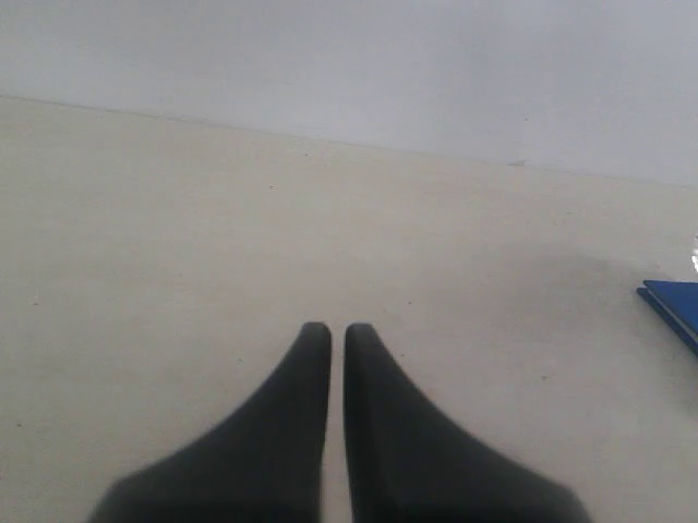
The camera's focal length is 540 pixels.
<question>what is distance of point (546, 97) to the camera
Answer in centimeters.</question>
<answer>It's 65.2 centimetres away.</answer>
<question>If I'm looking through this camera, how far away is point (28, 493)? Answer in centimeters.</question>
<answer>26.1 centimetres, roughly.</answer>
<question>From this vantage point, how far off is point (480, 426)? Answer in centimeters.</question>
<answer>Roughly 33.9 centimetres.</answer>
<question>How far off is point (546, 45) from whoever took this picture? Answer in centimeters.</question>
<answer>About 61.6 centimetres from the camera.</answer>
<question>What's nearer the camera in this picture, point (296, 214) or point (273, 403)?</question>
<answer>Point (273, 403) is nearer the lens.</answer>
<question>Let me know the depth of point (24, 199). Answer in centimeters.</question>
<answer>Point (24, 199) sits about 46.5 centimetres away.</answer>
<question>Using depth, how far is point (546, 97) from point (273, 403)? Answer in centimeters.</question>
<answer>It's about 65.5 centimetres.</answer>
